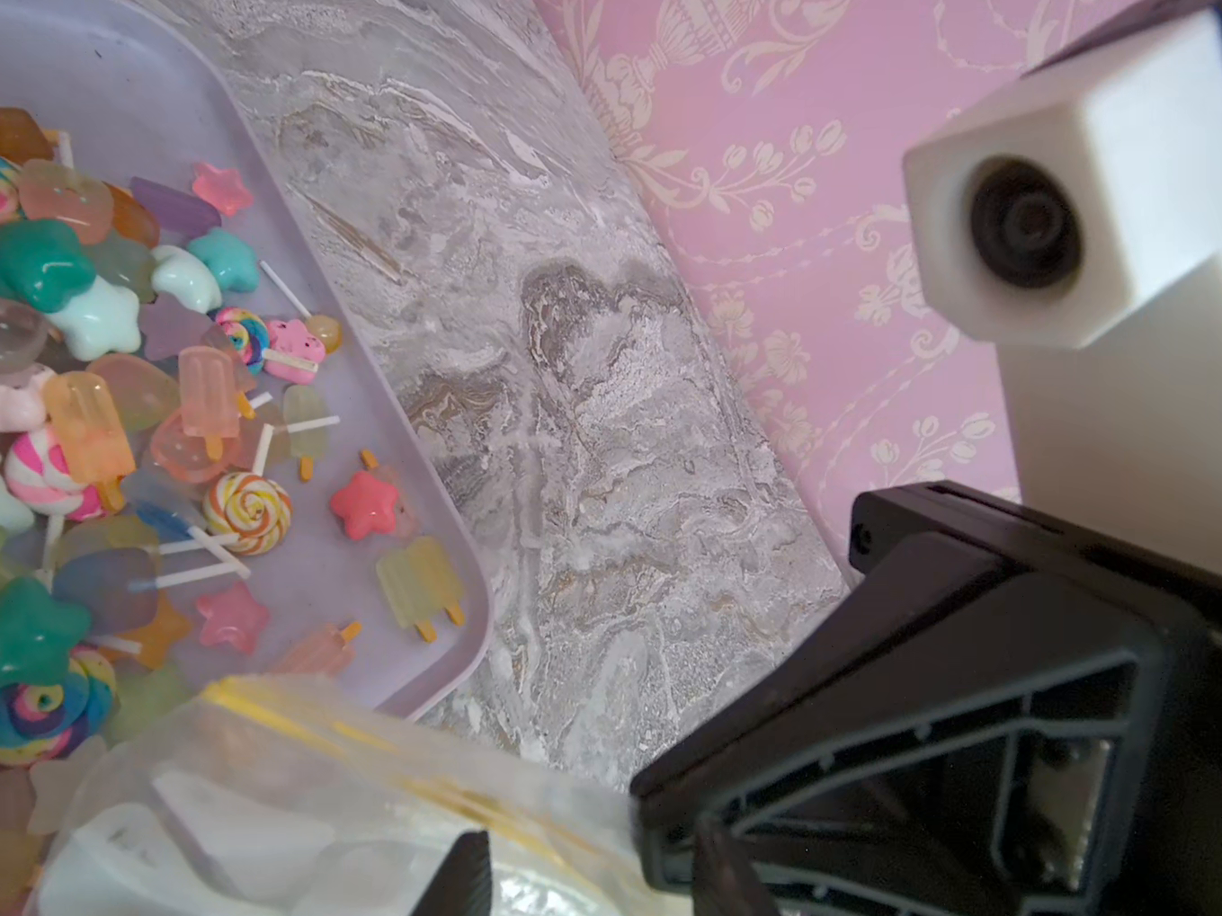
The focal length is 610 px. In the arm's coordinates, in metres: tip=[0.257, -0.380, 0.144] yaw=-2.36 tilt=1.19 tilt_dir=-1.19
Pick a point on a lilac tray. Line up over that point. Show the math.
Lilac tray: pixel (59, 51)
Going straight down, the gripper lands at: (537, 860)
Offset right in the picture: about -0.139 m
Offset up in the picture: about 0.233 m
Picture right, in the arm's axes = (cos(yaw), sin(yaw)) = (cos(-2.36), sin(-2.36)) = (-0.710, -0.704)
Picture up, in the arm's axes = (-sin(yaw), cos(yaw)) = (0.704, -0.710)
Move = offset right * picture right + offset up * picture up = -0.139 * (-0.710, -0.704) + 0.233 * (0.704, -0.710) = (0.263, -0.068) m
Goal = tip + move = (0.257, -0.380) + (0.263, -0.068) = (0.520, -0.448) m
Length of the move = sqrt(0.263^2 + (-0.068)^2) = 0.272 m
Lined up already (within 0.02 m)? 0.272 >= 0.02, so no
